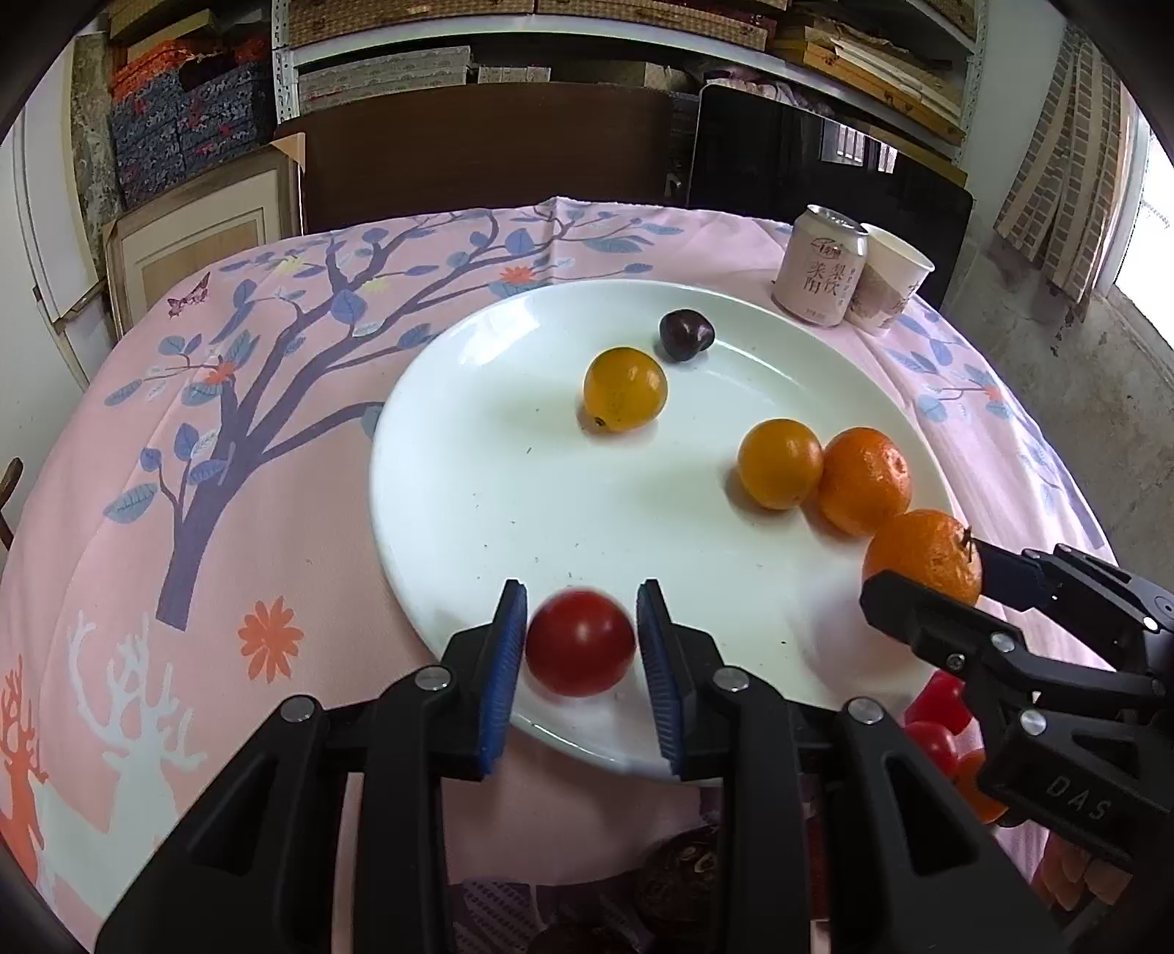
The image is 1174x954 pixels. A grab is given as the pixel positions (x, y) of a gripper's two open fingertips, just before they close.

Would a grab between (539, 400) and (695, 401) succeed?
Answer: Yes

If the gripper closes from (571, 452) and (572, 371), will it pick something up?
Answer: No

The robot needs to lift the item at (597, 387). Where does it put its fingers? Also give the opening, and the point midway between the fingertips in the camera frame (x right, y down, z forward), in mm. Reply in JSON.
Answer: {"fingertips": [[551, 404], [686, 406]], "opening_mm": 65, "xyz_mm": [19, -37, 208]}

